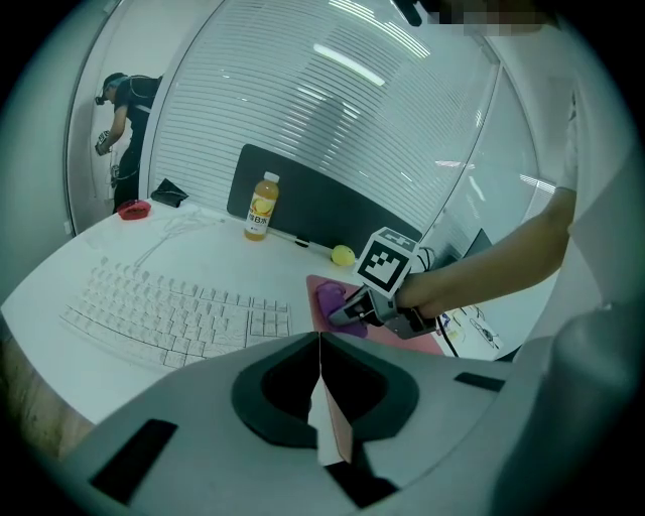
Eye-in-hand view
Q: Say whether the surface at (261, 255) sits closer to the lens than the surface at (359, 175) does.
a: Yes
b: No
A: a
Q: Tell me the distance from the camera to the surface at (316, 329).
a: 27.7 centimeters
b: 38.9 centimeters
A: a
Q: Report the depth value at the surface at (266, 261).
a: 54.4 centimeters
b: 77.0 centimeters
c: 38.5 centimeters
A: c
Q: Which is farther away in this picture, the surface at (343, 129) or the surface at (235, 268)?
a: the surface at (343, 129)
b: the surface at (235, 268)
A: a
Q: What is the Euclidean distance between the surface at (343, 129) and the surface at (392, 190)?
a: 75.1 centimeters
b: 46.8 centimeters
c: 29.1 centimeters
d: 18.2 centimeters
A: c
Q: How much distance separates the camera from the surface at (392, 190)?
a: 27.9 centimeters
b: 53.5 centimeters
A: b
Q: What's the length of the vector from the surface at (266, 261) to the surface at (261, 255)?
a: 3.8 centimeters
b: 2.5 centimeters
A: b
